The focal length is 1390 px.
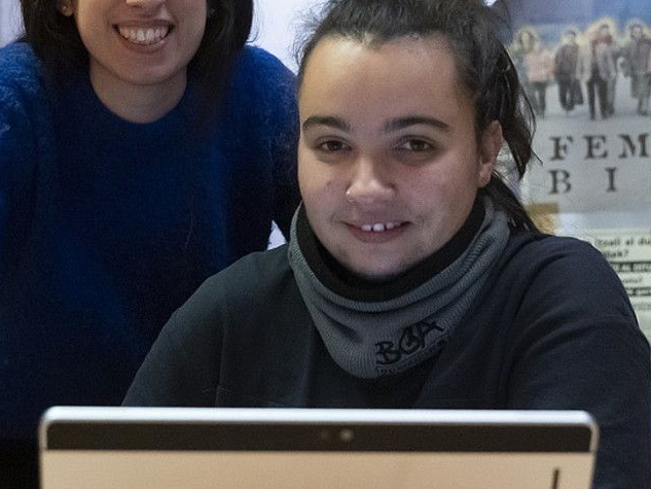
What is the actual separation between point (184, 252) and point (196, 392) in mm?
306

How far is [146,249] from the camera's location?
4.95 feet

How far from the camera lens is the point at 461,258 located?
1170 millimetres

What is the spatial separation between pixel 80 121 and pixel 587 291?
634mm

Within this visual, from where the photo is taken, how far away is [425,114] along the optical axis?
1.18m

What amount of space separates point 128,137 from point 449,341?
50cm

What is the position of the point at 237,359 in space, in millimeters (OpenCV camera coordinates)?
(-78, 102, 1239)

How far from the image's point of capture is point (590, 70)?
273 cm

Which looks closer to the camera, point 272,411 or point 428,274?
point 272,411

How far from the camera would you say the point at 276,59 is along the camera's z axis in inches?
63.6

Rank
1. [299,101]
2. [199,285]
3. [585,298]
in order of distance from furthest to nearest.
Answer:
1. [199,285]
2. [299,101]
3. [585,298]

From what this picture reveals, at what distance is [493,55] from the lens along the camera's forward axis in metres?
1.27

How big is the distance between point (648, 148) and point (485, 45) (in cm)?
150

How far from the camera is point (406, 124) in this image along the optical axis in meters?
1.17

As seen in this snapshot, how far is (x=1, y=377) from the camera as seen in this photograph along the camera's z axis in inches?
59.5

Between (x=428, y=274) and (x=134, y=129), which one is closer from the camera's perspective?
(x=428, y=274)

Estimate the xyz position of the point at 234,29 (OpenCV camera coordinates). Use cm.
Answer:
(-10, -24, 154)

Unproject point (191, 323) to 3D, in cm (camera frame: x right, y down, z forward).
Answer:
(-12, 7, 126)

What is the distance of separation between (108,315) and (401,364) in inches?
18.0

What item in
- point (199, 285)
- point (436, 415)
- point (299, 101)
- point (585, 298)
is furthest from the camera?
point (199, 285)

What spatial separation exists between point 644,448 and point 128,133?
2.30 ft

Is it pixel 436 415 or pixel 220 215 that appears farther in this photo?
pixel 220 215

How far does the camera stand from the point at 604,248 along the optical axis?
2.68m
